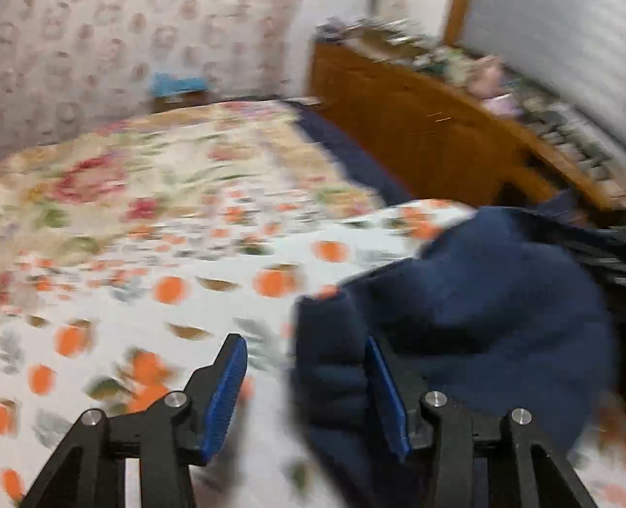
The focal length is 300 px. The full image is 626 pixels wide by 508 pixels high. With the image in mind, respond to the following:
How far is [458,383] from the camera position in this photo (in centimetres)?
11.8

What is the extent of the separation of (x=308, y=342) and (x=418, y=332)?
0.052 m

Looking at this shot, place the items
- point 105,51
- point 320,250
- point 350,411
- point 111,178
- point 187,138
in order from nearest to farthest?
1. point 350,411
2. point 320,250
3. point 111,178
4. point 187,138
5. point 105,51

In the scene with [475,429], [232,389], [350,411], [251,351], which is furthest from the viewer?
[251,351]

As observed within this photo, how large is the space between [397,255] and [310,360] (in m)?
0.132

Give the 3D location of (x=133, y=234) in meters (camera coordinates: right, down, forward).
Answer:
(-0.370, -0.044, 0.541)

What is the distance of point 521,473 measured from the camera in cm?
4.3

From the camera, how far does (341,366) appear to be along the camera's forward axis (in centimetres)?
12.8

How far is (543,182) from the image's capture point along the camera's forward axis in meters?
0.821

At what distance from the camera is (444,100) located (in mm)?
1067

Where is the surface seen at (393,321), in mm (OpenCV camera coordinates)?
(38, 31, 135)

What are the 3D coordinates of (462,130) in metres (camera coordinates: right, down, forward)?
(0.609, -0.506, 1.044)

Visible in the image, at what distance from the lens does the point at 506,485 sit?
4.5 centimetres

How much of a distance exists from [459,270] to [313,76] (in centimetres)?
204.1

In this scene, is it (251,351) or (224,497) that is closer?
(224,497)

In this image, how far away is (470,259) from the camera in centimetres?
14.9

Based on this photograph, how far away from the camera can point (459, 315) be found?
5.06 inches

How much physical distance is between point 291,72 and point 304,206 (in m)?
1.560

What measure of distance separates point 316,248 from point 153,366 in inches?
5.58

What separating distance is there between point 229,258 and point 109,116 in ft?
5.825

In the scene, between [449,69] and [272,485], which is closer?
[272,485]

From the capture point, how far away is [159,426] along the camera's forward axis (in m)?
0.060

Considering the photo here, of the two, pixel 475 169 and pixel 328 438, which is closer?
pixel 328 438
